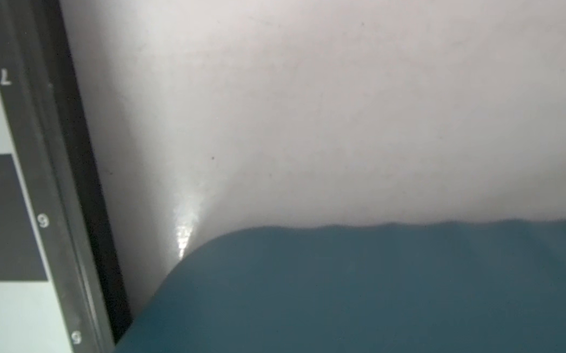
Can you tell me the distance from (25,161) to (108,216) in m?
0.03

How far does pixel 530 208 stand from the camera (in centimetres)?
10.3

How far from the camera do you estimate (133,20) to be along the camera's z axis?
0.09 meters

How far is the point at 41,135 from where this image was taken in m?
0.09

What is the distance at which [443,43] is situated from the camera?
0.09 m

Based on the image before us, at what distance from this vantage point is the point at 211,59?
9.6 centimetres

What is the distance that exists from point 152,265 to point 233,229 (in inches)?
1.22

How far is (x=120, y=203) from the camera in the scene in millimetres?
117

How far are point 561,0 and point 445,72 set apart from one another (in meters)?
0.03

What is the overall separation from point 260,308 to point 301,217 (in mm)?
41

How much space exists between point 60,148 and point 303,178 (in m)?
0.06

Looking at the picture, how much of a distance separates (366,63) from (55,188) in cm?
8.4

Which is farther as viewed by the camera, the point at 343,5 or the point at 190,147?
the point at 190,147

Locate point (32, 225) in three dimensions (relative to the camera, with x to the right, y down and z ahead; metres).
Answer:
(-0.066, 0.011, 0.099)

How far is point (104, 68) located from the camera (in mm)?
100

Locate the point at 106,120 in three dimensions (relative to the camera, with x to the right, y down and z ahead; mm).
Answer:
(-52, -16, 106)

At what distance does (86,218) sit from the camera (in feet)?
0.32

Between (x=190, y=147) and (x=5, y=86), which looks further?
(x=190, y=147)

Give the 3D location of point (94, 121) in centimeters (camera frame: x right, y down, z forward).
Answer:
(-5.6, -1.6, 10.7)

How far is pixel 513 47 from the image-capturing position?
0.09 meters
